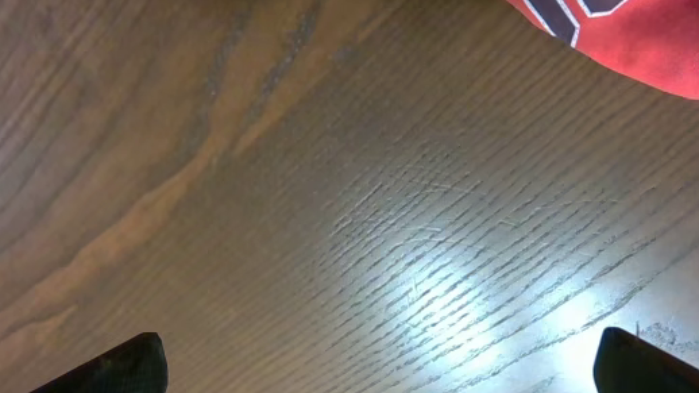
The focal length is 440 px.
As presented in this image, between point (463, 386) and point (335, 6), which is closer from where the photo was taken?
point (335, 6)

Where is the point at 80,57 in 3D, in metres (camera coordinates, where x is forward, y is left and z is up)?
(0.207, 0.122, 0.063)

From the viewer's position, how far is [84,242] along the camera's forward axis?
240 mm

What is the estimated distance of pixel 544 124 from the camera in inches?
6.87

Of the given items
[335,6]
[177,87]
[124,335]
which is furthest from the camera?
[124,335]

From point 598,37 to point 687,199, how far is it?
7.8 centimetres

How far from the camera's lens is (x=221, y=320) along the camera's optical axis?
0.779 feet

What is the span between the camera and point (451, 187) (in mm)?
190

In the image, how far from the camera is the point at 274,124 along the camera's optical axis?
0.20 metres

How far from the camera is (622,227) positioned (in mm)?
180

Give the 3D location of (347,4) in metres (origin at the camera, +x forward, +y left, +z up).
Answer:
(0.177, 0.001, 0.077)

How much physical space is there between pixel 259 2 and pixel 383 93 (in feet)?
0.21

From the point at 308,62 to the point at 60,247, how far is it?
0.564 ft

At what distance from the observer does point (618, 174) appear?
6.84 inches

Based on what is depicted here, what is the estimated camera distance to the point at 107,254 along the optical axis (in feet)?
0.79

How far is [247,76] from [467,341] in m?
0.16

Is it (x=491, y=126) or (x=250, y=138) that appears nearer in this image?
(x=491, y=126)

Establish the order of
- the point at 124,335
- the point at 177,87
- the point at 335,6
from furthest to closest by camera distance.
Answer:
the point at 124,335
the point at 177,87
the point at 335,6

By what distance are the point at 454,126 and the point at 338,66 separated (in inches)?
2.15

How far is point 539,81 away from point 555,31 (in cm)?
2.0

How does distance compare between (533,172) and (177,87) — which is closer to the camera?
(533,172)

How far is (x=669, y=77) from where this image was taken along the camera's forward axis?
152mm

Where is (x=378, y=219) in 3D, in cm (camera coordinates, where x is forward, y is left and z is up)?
(20.2, -1.4, -1.1)
